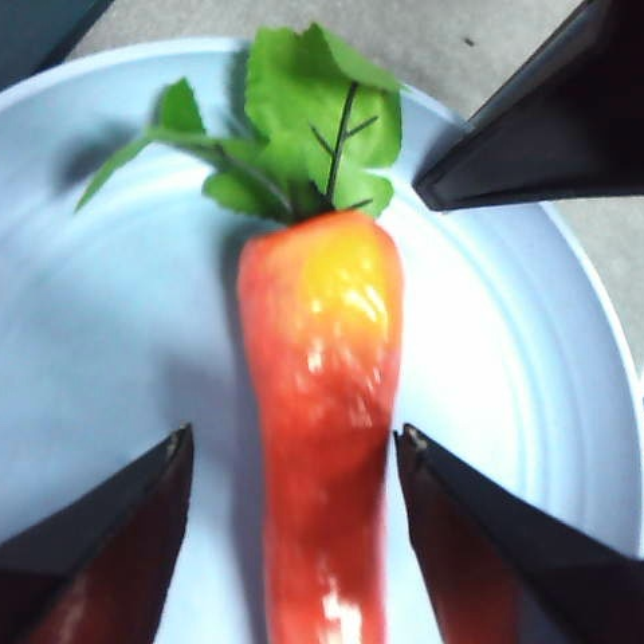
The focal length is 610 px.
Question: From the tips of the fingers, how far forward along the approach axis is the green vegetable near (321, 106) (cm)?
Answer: 6.9 centimetres.

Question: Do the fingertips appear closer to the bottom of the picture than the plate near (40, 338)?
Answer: Yes.

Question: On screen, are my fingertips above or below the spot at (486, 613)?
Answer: Above.

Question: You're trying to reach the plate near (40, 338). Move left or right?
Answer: Left.

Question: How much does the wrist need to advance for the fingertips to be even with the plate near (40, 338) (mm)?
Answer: 31 millimetres.

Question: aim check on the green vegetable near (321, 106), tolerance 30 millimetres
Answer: No.

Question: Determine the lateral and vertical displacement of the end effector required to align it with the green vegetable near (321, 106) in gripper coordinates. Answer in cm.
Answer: 0.7 centimetres to the right, 6.9 centimetres up.

